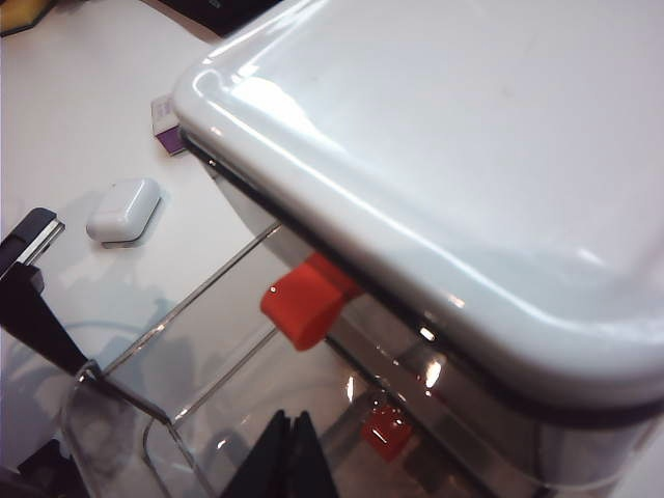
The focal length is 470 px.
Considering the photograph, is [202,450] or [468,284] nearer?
[468,284]

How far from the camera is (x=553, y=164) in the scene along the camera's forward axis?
0.253 feet

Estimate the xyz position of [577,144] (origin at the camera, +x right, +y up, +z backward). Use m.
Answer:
(0.040, 0.017, -0.078)

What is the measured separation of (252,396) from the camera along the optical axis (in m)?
0.244

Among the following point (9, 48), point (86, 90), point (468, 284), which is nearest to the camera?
point (468, 284)

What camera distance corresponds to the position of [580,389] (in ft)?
0.199

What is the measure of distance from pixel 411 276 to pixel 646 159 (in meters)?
0.041

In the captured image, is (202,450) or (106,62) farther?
(106,62)

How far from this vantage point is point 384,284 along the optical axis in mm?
79

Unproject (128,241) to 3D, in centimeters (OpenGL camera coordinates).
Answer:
(-15.3, 0.5, -34.6)

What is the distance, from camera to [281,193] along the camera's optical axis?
94 millimetres

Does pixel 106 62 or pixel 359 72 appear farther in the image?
pixel 106 62

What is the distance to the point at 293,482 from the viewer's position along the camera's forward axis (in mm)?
79

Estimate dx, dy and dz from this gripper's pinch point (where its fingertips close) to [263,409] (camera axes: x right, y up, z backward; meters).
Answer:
(-0.029, -0.044, -0.143)

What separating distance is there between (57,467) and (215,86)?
23.1 centimetres

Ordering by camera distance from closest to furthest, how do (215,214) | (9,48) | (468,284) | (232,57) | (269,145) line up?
1. (468,284)
2. (269,145)
3. (232,57)
4. (215,214)
5. (9,48)

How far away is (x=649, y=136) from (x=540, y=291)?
3.4 centimetres

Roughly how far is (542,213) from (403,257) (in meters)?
0.022

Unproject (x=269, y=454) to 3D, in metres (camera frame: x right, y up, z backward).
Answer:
(-0.012, -0.037, -0.084)

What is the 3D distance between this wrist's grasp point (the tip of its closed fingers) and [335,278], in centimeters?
3.4

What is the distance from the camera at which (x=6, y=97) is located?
597mm

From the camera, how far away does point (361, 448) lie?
0.214 m

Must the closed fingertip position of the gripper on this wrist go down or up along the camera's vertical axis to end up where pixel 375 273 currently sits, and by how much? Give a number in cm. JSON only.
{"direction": "up", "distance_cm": 3.3}

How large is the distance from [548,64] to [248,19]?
50.8cm

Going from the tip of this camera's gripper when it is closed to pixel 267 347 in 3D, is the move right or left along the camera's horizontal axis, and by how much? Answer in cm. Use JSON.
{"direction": "left", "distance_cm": 3.0}

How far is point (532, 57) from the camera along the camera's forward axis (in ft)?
0.312
